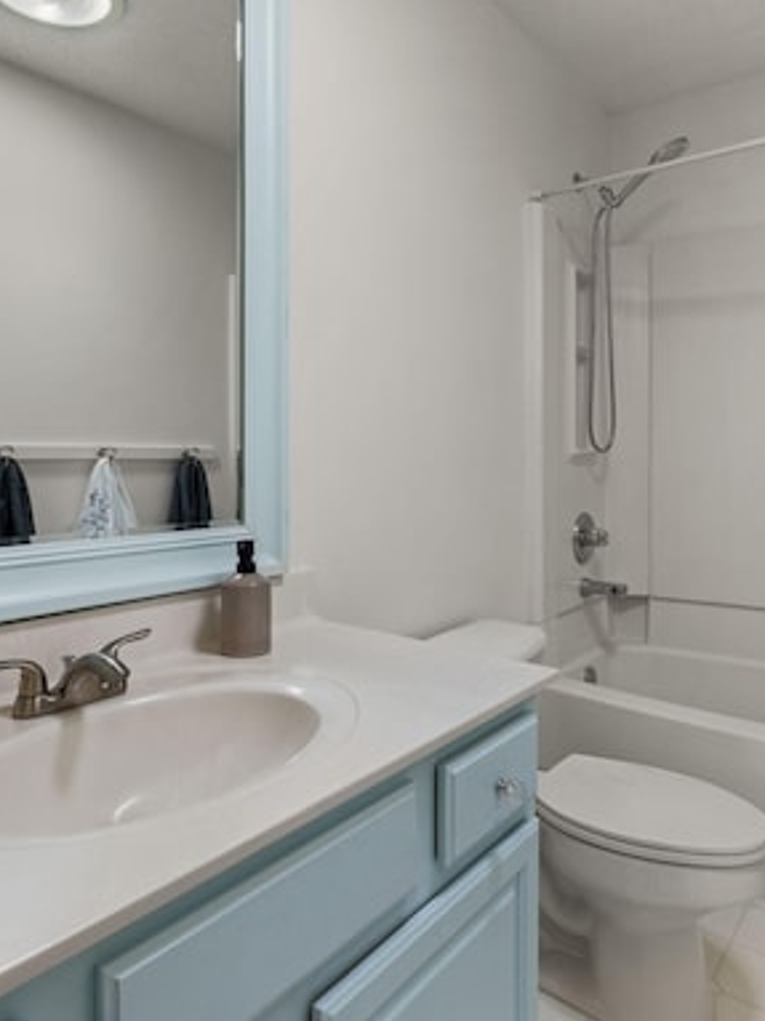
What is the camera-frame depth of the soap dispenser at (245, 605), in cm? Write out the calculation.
Edges: (245, 539), (245, 658)
Physical size across the line of sight ≈ 18.7 cm
Size in the image = 658 - 539 = 119 px
Focal length ≈ 700 px
Depth = focal length · physical size / size in the image = 700 · 18.7 / 119 = 110.0 cm
